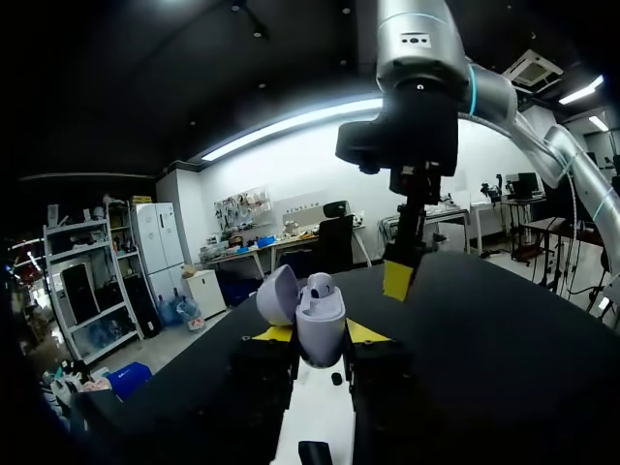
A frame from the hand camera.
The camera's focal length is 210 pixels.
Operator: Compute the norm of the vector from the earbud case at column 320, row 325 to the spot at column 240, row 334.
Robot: 0.36 meters
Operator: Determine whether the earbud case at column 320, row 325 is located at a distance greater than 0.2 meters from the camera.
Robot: Nope
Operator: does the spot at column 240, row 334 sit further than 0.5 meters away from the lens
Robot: Nope
